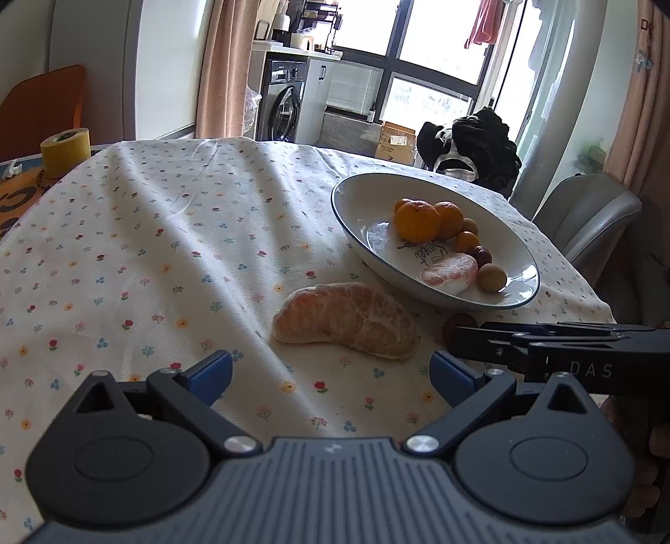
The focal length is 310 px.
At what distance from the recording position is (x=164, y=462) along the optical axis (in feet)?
0.16

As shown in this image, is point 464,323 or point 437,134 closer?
point 464,323

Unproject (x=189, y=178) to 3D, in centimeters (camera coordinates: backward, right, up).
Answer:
(-32.0, -16.3, 11.6)

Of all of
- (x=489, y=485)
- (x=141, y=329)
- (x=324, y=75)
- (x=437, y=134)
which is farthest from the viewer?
(x=324, y=75)

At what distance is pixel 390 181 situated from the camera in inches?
12.96

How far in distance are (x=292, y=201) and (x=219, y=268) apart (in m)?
0.12

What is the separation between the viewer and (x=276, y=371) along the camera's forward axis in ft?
0.52

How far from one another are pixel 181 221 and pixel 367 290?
0.562 feet

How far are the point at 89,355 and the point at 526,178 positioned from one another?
1.46m

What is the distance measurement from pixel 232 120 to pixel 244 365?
122.7 centimetres

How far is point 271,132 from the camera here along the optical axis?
160.7 cm

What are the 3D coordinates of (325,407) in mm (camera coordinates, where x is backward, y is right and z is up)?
(-157, -3, -69)

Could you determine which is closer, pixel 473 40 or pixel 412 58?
pixel 473 40

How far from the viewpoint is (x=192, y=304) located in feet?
0.60

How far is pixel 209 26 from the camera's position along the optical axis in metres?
0.77

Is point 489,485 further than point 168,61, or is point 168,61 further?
point 168,61

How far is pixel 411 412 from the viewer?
6.42 inches

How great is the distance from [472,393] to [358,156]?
1.502 ft

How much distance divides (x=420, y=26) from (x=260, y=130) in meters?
1.79

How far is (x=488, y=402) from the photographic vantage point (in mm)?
73

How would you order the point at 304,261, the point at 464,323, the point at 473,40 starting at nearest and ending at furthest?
the point at 464,323 < the point at 304,261 < the point at 473,40

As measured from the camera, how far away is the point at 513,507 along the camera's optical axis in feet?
0.12

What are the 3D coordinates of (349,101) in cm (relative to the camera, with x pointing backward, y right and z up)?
(-252.2, 16.3, 162.7)
